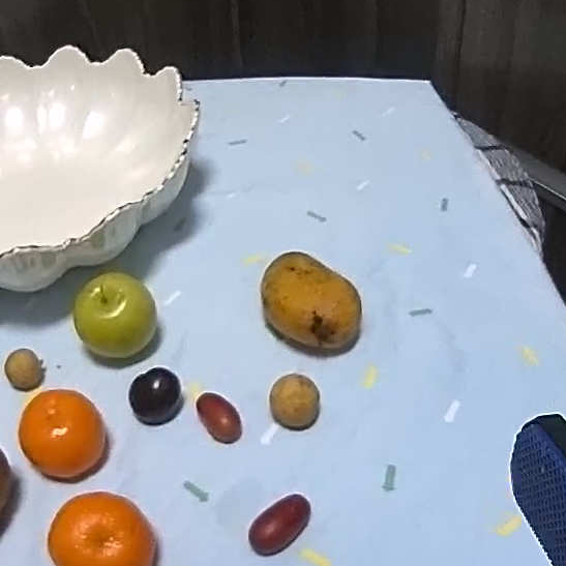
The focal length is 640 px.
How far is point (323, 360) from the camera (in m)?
0.354
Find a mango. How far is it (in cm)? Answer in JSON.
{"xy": [309, 299], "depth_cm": 34.6}
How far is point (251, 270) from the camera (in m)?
0.416
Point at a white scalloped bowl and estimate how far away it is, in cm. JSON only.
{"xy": [19, 184], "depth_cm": 49.9}
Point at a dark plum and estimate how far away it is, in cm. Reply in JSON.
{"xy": [155, 394], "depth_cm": 31.9}
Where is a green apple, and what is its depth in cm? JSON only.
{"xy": [114, 316], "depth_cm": 34.3}
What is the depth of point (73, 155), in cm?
52.6
